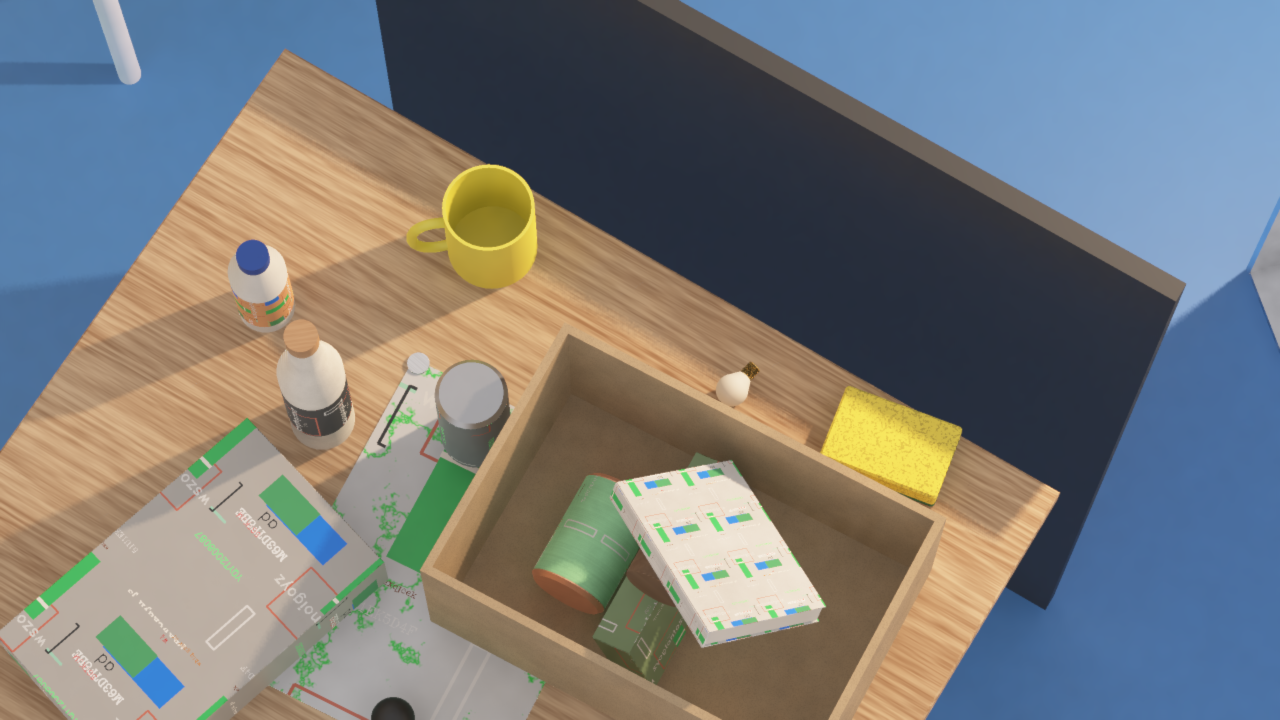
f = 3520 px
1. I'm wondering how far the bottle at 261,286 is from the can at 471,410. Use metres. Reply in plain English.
It comes to 0.23 metres.
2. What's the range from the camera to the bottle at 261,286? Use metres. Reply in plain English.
Somewhere near 3.20 metres.
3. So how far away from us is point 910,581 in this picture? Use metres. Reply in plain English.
That's 3.05 metres.
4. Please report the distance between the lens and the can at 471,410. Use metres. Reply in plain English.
It's about 3.15 metres away.
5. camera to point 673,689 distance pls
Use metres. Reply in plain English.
That's 3.18 metres.
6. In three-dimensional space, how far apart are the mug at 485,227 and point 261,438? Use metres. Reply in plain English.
Roughly 0.31 metres.
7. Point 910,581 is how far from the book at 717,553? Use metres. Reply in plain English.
0.17 metres
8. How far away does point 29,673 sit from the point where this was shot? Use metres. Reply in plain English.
Maybe 3.14 metres.
